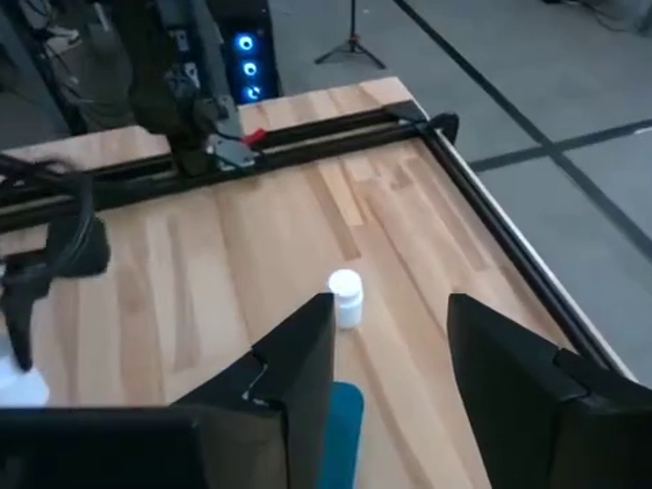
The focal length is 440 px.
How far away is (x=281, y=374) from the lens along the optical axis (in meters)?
0.067

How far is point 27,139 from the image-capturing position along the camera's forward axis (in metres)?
2.262

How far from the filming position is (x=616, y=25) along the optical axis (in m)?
2.875

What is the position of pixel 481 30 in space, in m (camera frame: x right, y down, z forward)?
(1.027, -1.412, 2.836)

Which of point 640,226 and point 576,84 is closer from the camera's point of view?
point 640,226

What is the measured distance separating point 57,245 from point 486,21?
10.703ft

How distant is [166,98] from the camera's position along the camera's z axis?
55.5 cm

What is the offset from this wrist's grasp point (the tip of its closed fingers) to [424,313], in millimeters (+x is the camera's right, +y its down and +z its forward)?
(101, 65, 424)

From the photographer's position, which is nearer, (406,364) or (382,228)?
(406,364)

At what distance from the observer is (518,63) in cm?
257.3

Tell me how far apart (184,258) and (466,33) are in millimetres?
2841

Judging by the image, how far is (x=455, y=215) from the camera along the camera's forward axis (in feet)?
2.070

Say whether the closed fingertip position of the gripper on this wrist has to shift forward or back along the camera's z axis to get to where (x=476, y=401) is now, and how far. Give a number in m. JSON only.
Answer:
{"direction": "back", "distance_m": 0.020}

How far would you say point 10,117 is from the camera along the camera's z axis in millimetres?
2382

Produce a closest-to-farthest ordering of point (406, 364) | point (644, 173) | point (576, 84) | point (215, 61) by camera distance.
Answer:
point (406, 364) < point (215, 61) < point (644, 173) < point (576, 84)

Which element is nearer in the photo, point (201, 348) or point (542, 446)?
point (542, 446)

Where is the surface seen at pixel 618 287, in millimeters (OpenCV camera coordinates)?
(1092, 160, 1564)

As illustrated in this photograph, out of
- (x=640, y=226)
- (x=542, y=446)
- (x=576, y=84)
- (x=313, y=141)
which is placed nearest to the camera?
(x=542, y=446)

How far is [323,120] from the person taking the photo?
74.8 centimetres

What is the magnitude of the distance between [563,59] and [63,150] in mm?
2824

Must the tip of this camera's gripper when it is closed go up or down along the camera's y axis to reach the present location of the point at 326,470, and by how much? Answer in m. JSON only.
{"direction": "down", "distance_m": 0.200}

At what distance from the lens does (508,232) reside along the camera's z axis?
59.5 centimetres

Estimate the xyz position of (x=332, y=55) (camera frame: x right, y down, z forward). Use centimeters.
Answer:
(4.0, -113.5, 264.9)

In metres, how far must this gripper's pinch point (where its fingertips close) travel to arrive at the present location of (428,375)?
0.406

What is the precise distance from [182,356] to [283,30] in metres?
2.788

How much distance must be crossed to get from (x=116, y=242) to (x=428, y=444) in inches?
18.58

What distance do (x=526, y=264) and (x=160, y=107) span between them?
0.506 metres
